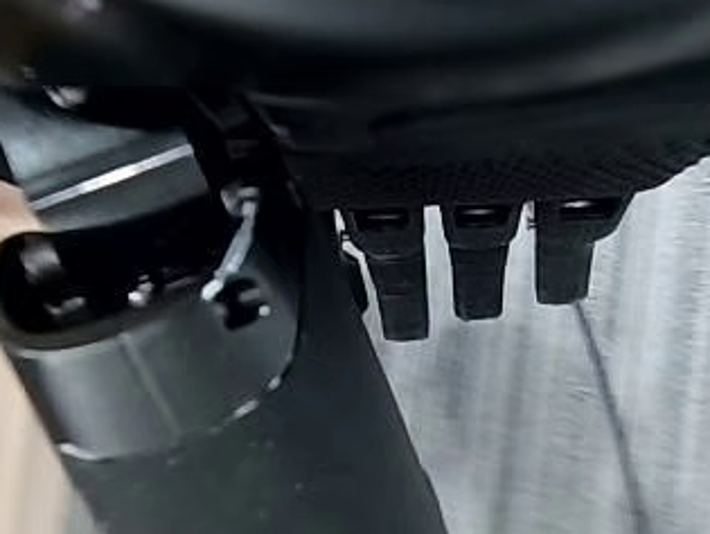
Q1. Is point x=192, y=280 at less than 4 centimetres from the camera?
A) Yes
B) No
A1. B)

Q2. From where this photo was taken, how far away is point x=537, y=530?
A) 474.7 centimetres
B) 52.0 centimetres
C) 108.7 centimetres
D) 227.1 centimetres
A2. B)

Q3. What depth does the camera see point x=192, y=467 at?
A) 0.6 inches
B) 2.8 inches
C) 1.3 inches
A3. B)

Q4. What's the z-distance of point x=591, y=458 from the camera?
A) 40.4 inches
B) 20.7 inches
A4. B)

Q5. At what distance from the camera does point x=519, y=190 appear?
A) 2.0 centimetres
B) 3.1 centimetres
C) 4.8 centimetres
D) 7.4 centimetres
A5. D)

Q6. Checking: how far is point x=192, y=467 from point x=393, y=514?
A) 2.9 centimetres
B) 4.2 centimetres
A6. A)

